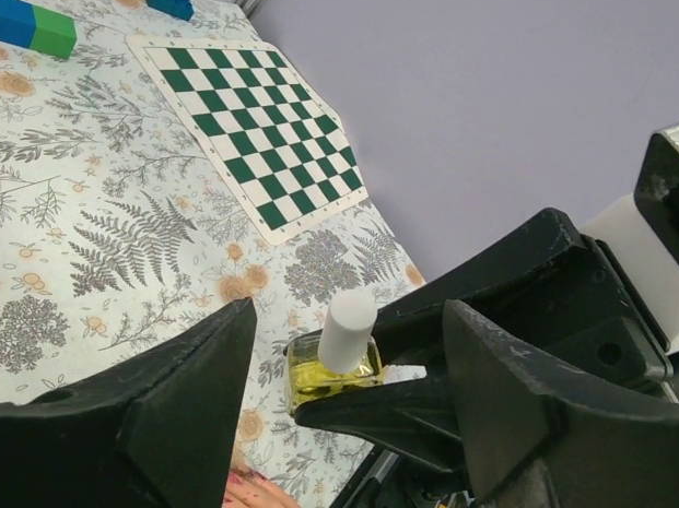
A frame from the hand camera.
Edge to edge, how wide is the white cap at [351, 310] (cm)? About 1.5 centimeters.
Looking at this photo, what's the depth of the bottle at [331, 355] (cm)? About 16.4 centimeters.
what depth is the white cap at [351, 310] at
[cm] About 15.1 centimeters.
